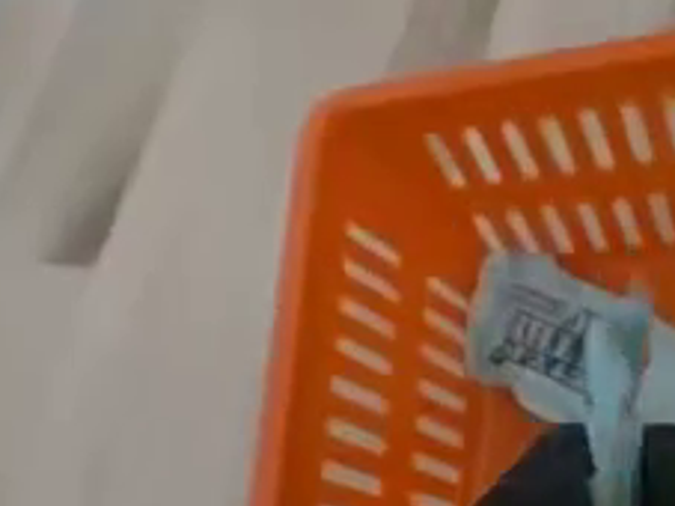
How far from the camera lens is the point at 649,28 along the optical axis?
21.3cm

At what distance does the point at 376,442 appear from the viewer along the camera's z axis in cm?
16.4

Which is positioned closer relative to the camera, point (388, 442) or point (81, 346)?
point (388, 442)

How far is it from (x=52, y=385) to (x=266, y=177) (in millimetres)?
73

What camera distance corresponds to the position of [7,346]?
26.5cm

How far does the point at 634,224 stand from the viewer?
17.7 cm

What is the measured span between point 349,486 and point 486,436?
0.041 m

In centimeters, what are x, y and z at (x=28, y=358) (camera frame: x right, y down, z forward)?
(-7.6, 2.7, 26.0)

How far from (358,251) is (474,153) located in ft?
0.088

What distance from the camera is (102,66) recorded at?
29.5 cm

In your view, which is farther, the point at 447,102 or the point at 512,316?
the point at 512,316

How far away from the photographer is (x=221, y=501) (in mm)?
214

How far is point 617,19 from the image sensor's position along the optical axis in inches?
8.59

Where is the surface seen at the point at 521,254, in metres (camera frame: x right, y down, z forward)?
(0.037, 0.000, 0.191)

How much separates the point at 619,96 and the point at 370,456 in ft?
0.238

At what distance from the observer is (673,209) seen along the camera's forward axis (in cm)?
17.1

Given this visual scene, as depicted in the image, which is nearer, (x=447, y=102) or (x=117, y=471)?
(x=447, y=102)

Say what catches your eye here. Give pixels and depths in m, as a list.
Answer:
- orange tray [456,203]: 0.182 m
